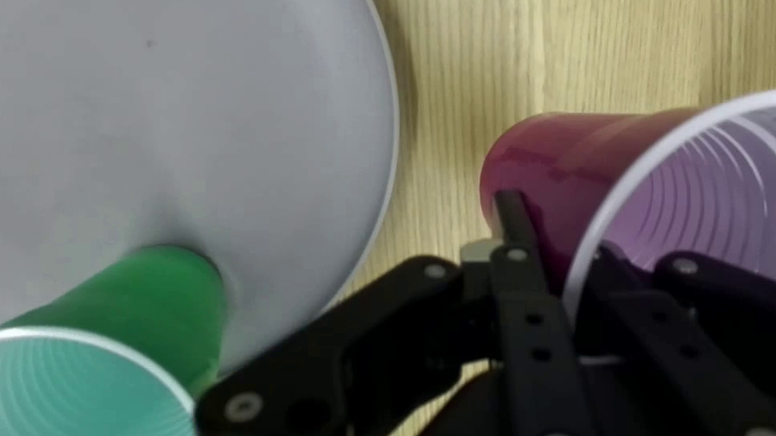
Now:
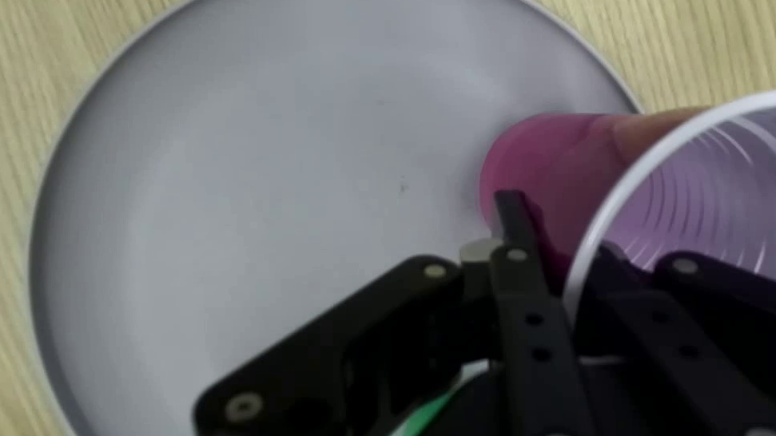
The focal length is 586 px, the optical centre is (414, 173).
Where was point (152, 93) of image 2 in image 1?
out of view
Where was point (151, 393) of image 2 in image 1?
out of view
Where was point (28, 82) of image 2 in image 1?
out of view
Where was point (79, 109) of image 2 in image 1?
out of view
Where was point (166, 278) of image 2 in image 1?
out of view
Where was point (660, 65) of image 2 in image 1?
out of view
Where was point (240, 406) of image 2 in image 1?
on the gripper
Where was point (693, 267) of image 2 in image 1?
on the gripper
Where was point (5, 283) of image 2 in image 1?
out of view
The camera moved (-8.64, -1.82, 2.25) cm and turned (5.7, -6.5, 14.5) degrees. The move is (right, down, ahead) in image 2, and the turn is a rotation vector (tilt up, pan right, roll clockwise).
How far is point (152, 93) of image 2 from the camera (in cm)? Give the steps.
In image 1: out of view, so can't triangulate
Depth by eye ≈ 23.5 cm
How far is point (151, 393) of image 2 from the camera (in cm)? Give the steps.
In image 1: out of view, so can't triangulate
Depth by eye ≈ 25.0 cm
